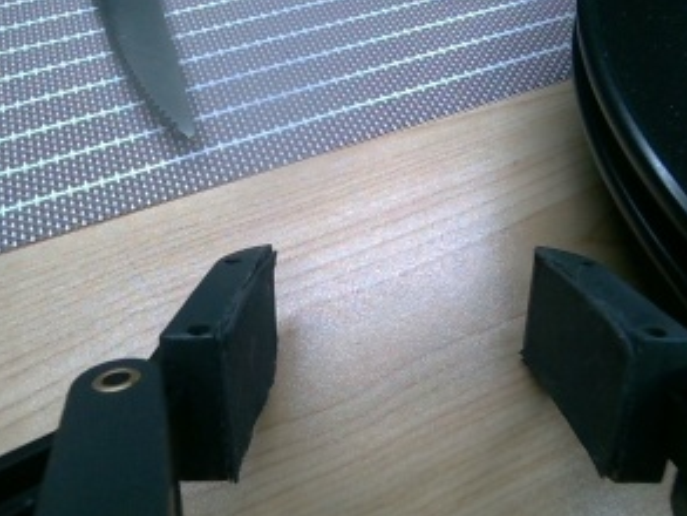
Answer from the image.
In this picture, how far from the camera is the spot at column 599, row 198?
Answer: 12.8 cm
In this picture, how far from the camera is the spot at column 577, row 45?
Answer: 11.2 cm
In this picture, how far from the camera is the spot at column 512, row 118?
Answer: 14.3 cm
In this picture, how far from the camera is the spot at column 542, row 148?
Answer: 13.7 cm
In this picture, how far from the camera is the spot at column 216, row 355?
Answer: 6.7 cm
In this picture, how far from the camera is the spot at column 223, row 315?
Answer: 7.2 cm
